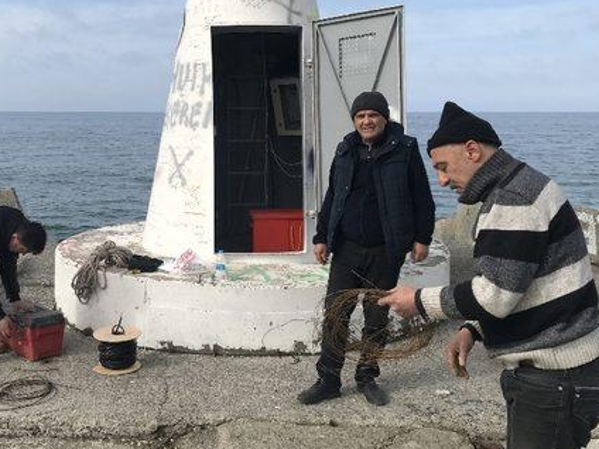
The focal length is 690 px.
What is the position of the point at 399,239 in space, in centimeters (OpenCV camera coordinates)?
(67, 10, 473)

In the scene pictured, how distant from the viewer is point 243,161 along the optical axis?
9.62 metres

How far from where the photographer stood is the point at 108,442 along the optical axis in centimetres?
459

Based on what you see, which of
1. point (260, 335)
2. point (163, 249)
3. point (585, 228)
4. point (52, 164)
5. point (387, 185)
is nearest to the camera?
point (387, 185)

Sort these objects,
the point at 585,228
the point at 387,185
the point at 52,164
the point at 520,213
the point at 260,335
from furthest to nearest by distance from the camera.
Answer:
the point at 52,164 → the point at 585,228 → the point at 260,335 → the point at 387,185 → the point at 520,213

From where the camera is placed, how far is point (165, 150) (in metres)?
7.21

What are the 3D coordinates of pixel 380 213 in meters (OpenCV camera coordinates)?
(0.55, -0.08, 4.77)

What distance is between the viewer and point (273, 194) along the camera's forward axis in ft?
31.9

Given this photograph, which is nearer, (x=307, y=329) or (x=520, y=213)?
(x=520, y=213)

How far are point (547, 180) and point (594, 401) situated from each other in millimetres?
866

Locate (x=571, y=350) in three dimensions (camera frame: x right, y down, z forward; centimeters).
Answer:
(101, 47, 266)

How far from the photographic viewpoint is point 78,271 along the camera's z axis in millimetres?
6381

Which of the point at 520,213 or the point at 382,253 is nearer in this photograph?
the point at 520,213

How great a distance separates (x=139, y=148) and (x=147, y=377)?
211 feet

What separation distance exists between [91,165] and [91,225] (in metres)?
24.5

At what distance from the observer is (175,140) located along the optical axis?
707cm

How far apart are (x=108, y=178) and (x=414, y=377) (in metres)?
36.8

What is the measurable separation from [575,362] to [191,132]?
4996mm

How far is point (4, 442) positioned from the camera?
4.53 m

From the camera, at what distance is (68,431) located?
470cm

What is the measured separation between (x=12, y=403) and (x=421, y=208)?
3.33 m

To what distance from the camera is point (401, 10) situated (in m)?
6.09

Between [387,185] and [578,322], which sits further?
[387,185]
